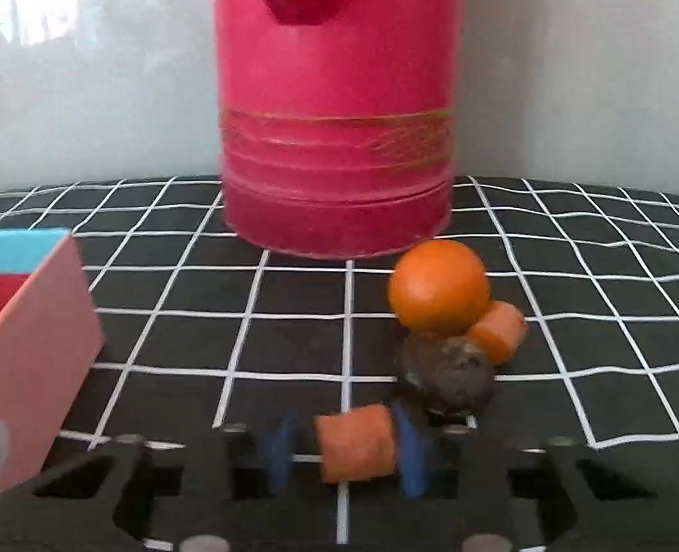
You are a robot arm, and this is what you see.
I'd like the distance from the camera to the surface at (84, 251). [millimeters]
Maybe 268 millimeters.
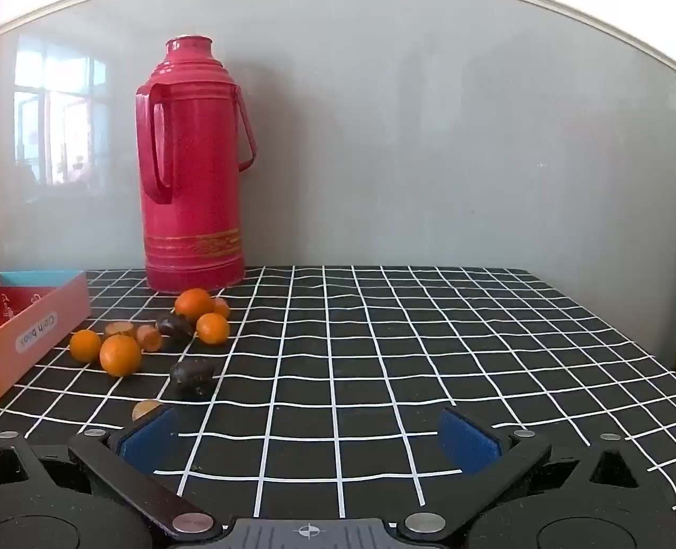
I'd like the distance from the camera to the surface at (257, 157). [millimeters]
Maybe 605 millimeters.
